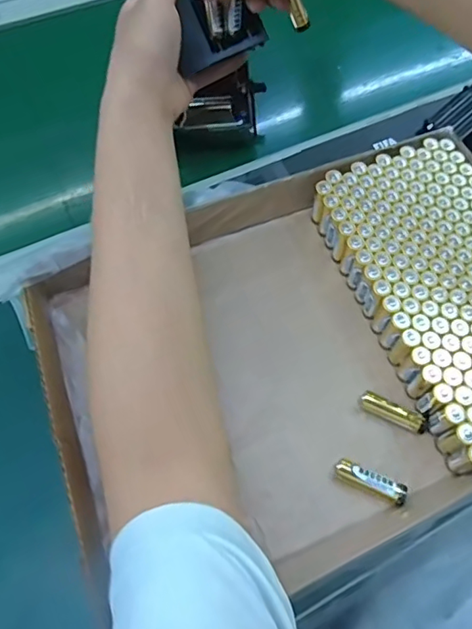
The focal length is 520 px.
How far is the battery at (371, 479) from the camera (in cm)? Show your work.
Opposite edges: (334, 465), (407, 498)
Actual size ≈ 5.4 cm
Apparent size = sqrt((407 - 334)^2 + (498 - 465)^2) = 80 px
Distance from the camera = focal length * actual size / apparent size = 520 * 5.4 / 80 = 35.1 cm
